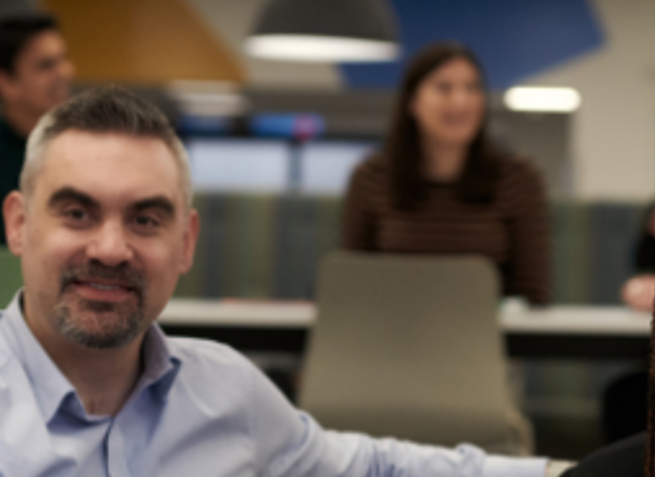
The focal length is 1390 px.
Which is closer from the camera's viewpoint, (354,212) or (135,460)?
(135,460)

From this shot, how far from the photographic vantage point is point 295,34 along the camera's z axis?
5.58 metres

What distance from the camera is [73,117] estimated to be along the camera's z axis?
1.67m

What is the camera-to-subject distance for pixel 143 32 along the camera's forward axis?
10189 mm

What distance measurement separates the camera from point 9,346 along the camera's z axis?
1.60 m

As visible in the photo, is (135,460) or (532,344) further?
(532,344)

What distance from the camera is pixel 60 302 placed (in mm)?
1590

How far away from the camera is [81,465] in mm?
1555

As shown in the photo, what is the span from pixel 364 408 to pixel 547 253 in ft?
2.69

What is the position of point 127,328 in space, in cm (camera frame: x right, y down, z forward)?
(-22, 10, 158)

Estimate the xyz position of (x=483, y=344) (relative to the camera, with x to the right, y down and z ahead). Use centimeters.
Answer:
(36, 24, 314)

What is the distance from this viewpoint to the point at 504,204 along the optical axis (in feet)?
11.8

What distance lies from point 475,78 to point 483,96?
0.22 feet

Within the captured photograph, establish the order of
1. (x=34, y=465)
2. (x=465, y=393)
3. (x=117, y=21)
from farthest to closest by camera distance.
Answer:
1. (x=117, y=21)
2. (x=465, y=393)
3. (x=34, y=465)

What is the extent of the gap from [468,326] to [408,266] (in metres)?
0.19

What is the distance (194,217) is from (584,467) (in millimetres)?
589

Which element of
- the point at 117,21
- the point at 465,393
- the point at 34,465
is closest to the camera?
the point at 34,465

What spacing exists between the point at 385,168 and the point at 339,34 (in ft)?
6.51

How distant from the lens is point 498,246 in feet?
11.8

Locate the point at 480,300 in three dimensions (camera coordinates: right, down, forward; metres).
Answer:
(0.35, 0.14, 3.15)

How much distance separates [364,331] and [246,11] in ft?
23.9

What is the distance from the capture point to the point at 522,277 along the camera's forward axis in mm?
3644

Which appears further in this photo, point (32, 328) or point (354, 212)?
point (354, 212)
